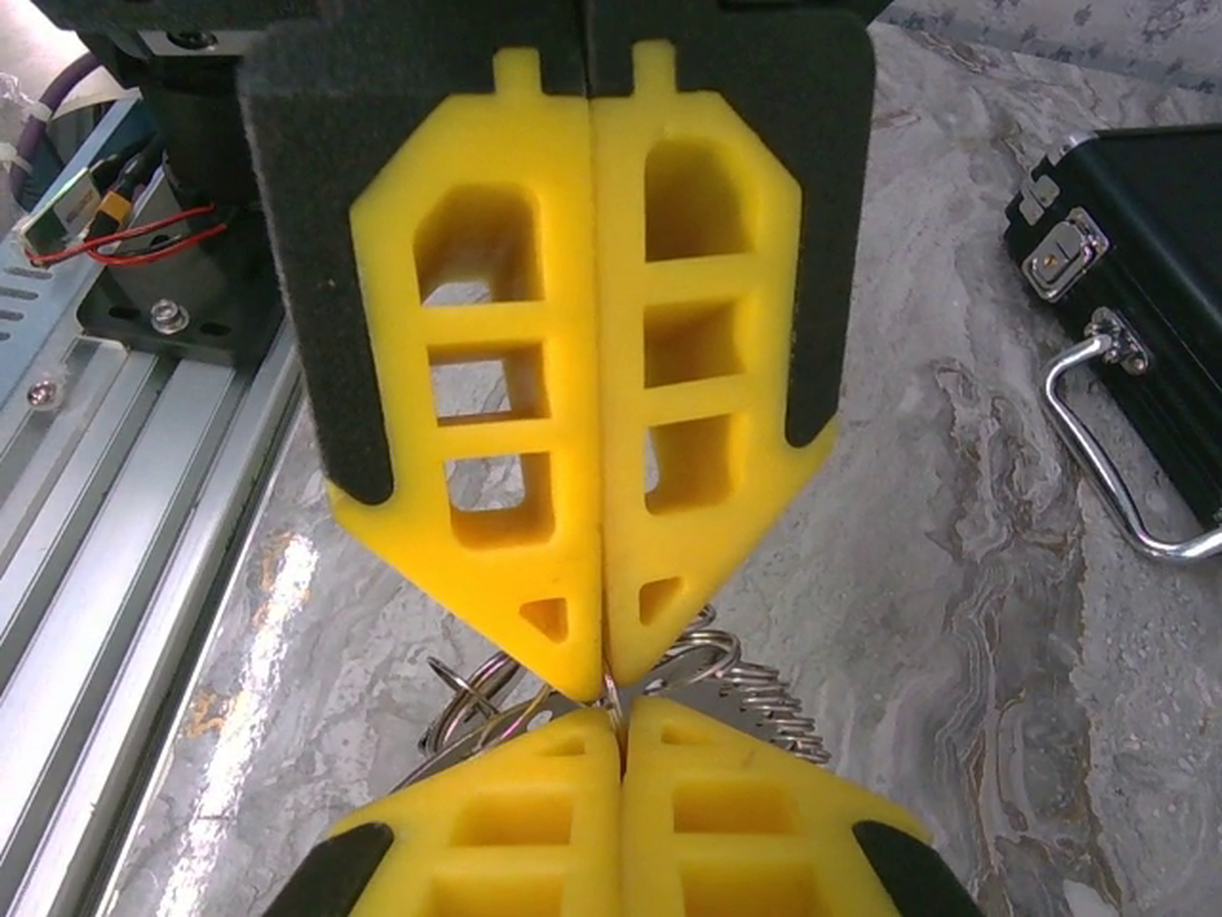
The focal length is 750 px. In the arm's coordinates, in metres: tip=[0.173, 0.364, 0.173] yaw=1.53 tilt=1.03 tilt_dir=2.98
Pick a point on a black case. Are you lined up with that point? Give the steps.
Black case: at (1114, 228)
Going straight down, the gripper lands at: (526, 857)
Gap right in the image: about 0.245 m
Gap up in the image: about 0.242 m
Image right, in the arm's axes = (cos(yaw), sin(yaw)) = (cos(1.53), sin(1.53)) = (0.041, 0.999)
Image up, in the arm's axes = (-sin(yaw), cos(yaw)) = (-0.999, 0.041)
Move = gap right * image right + gap up * image up = 0.245 * (0.041, 0.999) + 0.242 * (-0.999, 0.041) = (-0.232, 0.255) m
New position = tip + move = (0.173, 0.364) + (-0.232, 0.255) = (-0.059, 0.619) m
Length of the move = sqrt((-0.232)^2 + 0.255^2) = 0.345 m
Lined up (within 0.02 m)? 0.345 >= 0.02, so no
